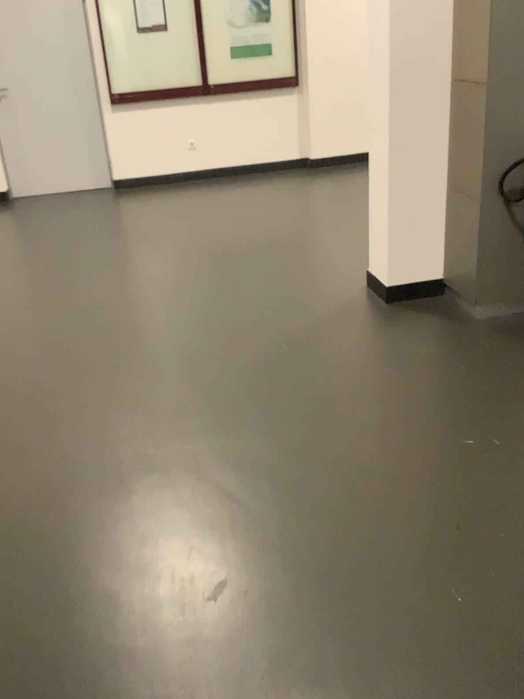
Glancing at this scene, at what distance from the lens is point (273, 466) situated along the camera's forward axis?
2.46 metres

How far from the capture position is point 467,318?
136 inches

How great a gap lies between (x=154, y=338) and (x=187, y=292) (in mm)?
610

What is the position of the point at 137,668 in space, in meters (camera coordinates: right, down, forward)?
(-0.30, 0.77, 1.73)

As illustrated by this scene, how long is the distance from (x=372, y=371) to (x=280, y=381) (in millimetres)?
399

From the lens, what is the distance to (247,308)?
3736 mm

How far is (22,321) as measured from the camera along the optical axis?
3.87 metres

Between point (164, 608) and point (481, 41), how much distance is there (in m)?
2.60

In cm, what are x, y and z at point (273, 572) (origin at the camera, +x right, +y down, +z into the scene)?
(3, 62, 199)

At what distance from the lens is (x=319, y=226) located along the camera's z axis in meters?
4.98

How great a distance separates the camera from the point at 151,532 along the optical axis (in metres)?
2.18

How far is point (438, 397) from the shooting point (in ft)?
9.20

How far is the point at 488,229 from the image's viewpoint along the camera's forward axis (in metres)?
3.33

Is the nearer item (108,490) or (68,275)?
(108,490)

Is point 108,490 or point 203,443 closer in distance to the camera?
point 108,490

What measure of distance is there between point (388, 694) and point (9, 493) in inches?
56.1

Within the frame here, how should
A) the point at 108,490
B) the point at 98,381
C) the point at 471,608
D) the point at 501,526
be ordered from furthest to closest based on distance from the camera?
the point at 98,381 > the point at 108,490 > the point at 501,526 > the point at 471,608

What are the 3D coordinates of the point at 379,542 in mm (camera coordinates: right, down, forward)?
(339, 560, 2073)

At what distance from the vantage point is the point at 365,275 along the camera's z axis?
4.11m

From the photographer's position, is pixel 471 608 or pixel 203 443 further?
pixel 203 443

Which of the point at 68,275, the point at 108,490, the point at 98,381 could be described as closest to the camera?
the point at 108,490

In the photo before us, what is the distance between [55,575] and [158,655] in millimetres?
440

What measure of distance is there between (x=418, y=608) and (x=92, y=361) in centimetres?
200
